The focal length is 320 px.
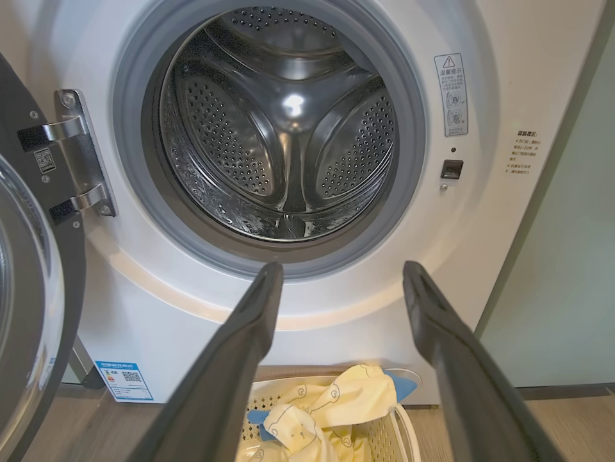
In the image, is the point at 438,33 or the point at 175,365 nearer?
the point at 438,33

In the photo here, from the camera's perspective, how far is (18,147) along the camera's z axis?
0.270 m

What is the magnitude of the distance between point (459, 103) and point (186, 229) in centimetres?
33.9

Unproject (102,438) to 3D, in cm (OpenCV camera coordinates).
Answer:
(-35.7, 36.3, 57.5)

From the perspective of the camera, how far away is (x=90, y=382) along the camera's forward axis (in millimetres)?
584

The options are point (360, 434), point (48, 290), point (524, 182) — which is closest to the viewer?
point (48, 290)

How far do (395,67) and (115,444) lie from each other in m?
0.721

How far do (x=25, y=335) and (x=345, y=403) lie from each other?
1.194 feet

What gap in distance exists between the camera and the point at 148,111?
0.329m

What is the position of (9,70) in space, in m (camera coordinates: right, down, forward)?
(-0.235, -0.127, 0.256)

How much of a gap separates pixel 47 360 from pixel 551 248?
0.520 m

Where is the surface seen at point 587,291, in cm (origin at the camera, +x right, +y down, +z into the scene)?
(39.9, 8.8, 39.9)

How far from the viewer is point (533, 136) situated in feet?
0.945

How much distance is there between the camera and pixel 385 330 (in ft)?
1.483

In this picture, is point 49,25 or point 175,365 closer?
point 49,25

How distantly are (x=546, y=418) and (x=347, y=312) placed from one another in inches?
19.25

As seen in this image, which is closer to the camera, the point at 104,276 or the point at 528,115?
the point at 528,115

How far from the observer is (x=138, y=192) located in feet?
1.210

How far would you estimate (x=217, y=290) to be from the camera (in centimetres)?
45.0

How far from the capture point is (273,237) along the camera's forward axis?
1.511 feet

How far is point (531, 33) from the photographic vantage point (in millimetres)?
240

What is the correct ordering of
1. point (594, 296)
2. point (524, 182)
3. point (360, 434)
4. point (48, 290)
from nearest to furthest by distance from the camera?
point (48, 290) < point (524, 182) < point (594, 296) < point (360, 434)

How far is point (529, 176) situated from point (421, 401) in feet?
1.474
